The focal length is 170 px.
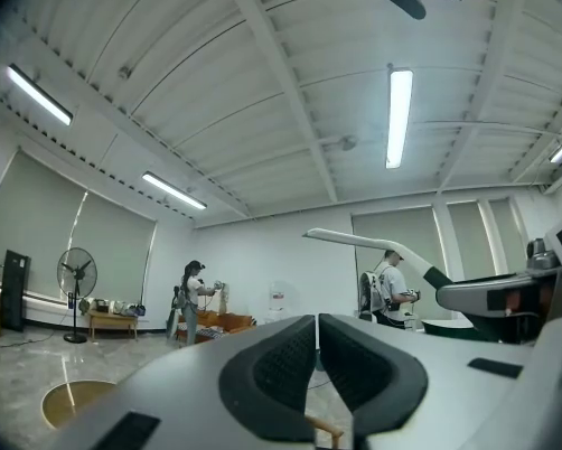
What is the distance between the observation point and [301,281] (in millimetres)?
2760

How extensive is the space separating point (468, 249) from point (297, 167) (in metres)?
3.072

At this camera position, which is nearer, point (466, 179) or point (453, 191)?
point (466, 179)

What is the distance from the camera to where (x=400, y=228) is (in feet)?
7.857

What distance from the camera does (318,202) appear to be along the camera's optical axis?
9.549 ft

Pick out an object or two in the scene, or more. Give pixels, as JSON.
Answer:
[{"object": "squeegee", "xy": [363, 238]}]

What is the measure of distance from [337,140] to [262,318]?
301.1 cm

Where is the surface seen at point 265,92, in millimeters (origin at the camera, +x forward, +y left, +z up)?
(1347, 183, 1215)

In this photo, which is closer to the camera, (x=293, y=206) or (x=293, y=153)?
(x=293, y=153)

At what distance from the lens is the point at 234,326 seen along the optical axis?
2731 millimetres

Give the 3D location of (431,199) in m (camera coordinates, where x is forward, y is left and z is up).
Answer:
(2.204, -2.579, 0.465)

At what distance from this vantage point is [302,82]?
121.9cm

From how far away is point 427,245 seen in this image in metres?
2.103

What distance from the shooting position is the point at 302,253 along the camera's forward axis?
2.927 meters

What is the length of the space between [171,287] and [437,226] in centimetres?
556.3

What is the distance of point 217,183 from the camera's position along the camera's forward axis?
280.9 centimetres

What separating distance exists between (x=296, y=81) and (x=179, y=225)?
4.112 metres

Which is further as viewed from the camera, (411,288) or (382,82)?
(411,288)
